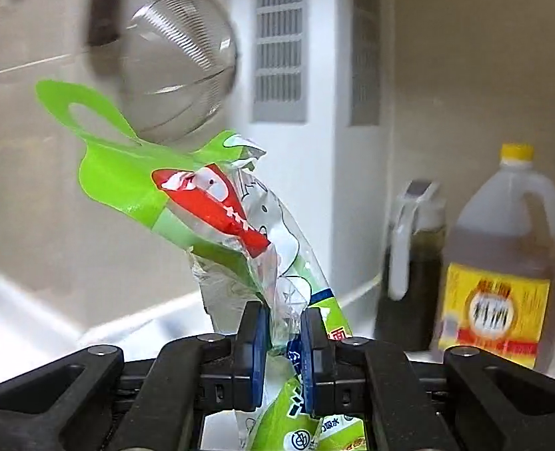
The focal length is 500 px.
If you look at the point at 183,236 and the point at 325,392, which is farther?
the point at 183,236

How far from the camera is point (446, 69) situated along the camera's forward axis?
587 mm

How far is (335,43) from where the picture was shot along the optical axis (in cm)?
51.9

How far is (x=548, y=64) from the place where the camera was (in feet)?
1.683

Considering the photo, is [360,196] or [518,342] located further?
[360,196]

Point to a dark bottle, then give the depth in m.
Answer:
[410, 268], 0.550 m

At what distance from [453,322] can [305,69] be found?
325mm

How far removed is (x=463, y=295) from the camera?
502 mm

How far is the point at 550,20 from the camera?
1.638 feet

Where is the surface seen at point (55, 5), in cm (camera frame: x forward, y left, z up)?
(42.7, 22.3, 21.5)

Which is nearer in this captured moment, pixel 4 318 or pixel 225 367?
pixel 225 367

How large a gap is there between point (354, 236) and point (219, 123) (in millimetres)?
215

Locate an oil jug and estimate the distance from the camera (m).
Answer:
(503,274), 0.470 m

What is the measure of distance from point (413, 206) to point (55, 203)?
38.2 cm

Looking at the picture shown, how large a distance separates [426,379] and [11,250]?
58.1cm

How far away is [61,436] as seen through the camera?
0.061m

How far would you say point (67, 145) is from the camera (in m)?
0.469

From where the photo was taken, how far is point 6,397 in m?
0.070

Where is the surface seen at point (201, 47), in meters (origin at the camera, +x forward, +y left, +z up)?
(0.511, 0.083, 0.191)
